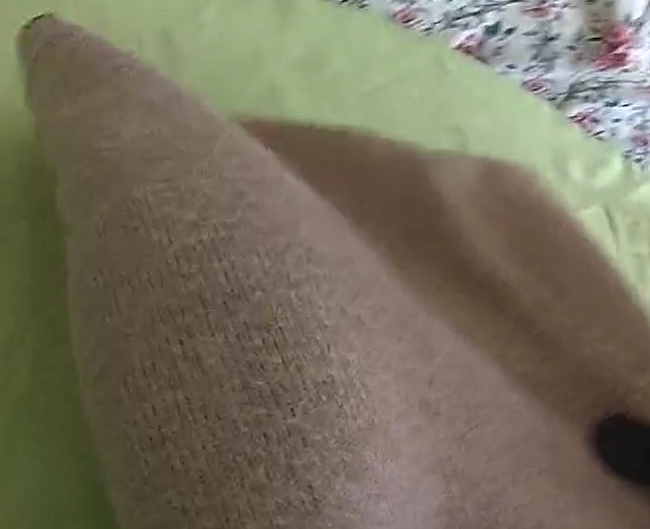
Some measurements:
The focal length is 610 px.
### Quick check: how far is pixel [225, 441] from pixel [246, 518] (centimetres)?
1.4cm.

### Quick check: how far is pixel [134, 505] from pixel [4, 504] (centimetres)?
5.5cm.

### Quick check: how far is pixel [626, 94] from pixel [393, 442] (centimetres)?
52.8cm.

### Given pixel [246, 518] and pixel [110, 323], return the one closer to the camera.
Pixel [246, 518].

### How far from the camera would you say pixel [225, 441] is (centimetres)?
9.9cm.

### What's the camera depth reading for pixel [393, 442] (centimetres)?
11.3cm.

